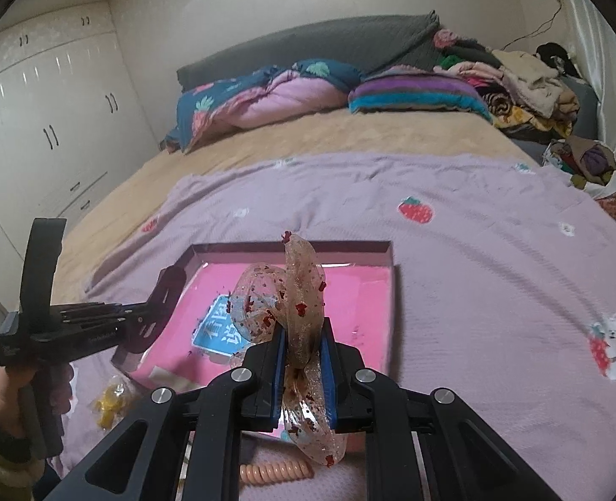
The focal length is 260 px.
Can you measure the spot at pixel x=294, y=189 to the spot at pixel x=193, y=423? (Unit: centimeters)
48.1
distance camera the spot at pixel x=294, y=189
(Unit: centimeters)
50.6
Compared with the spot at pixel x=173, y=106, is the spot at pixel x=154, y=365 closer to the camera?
Yes.
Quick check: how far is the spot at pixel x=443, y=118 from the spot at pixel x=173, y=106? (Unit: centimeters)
248.6
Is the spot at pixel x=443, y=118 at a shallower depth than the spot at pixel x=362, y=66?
Yes.
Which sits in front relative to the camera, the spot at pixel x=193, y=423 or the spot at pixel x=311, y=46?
spot at pixel x=193, y=423
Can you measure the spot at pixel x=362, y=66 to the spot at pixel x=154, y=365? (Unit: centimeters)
199.1
